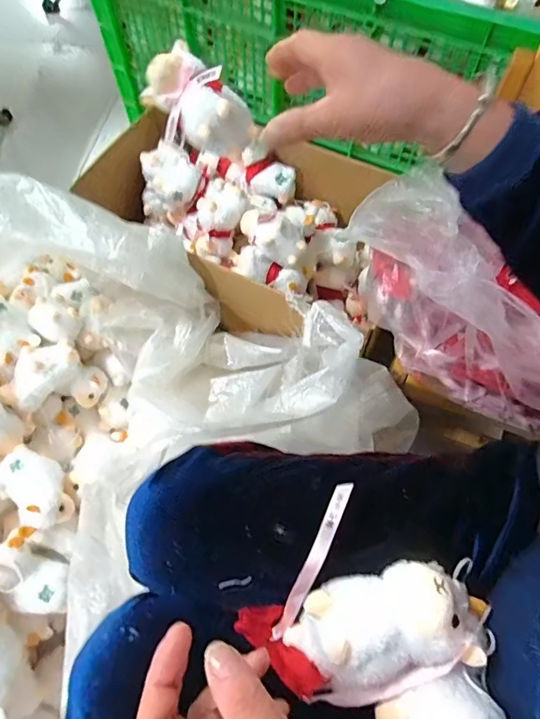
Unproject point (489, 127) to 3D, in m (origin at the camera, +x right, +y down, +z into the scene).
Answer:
(0.146, -0.155, 0.312)

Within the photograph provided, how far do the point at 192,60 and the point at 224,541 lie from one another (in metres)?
0.479

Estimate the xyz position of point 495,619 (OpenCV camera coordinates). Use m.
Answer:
(0.159, 0.183, 0.329)

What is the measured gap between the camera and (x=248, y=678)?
230 millimetres

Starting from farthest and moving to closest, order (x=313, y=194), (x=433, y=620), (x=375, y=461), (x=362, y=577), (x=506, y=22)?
(x=313, y=194)
(x=506, y=22)
(x=375, y=461)
(x=362, y=577)
(x=433, y=620)

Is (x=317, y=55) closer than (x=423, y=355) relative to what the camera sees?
Yes

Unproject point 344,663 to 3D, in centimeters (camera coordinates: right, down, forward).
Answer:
(4.5, 18.5, 28.5)

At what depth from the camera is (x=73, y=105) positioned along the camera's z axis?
4.043 ft

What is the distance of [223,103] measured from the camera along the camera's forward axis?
19.54 inches

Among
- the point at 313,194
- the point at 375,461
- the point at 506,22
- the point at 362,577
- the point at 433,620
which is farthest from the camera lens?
the point at 313,194

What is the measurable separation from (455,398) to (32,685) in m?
0.679

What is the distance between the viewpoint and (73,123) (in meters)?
1.241

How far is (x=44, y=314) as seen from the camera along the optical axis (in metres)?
0.718

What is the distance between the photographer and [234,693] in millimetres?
223

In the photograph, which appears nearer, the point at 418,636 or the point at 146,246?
the point at 418,636

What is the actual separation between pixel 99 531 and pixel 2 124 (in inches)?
46.70

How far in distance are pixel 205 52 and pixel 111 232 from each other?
1.213 ft

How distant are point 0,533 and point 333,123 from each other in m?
0.666

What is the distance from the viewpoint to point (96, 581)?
18.60 inches

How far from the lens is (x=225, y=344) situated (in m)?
0.692

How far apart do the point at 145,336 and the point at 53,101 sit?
0.896 metres

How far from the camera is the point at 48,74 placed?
46.79 inches

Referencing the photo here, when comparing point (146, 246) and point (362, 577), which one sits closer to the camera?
point (362, 577)
